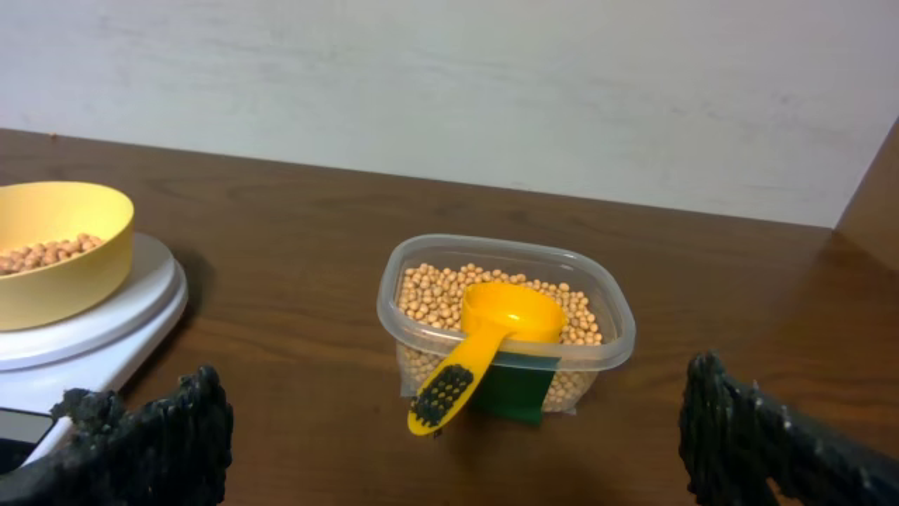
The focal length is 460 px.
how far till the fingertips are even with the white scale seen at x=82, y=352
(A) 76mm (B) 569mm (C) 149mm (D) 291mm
C
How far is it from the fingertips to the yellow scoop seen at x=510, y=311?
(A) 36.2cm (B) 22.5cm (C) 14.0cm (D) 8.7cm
B
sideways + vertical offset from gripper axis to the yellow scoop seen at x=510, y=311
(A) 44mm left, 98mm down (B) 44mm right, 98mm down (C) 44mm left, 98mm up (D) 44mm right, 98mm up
B
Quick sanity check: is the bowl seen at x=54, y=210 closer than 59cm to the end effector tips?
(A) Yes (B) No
A
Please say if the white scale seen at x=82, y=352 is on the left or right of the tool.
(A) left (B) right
A
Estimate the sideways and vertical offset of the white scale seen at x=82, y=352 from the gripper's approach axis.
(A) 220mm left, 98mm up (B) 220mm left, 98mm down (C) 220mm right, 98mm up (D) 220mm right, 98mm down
B
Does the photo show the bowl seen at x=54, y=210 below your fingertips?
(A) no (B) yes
A
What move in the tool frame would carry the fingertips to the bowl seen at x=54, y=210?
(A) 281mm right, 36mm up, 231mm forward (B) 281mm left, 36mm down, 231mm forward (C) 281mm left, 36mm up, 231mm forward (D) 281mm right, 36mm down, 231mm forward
B
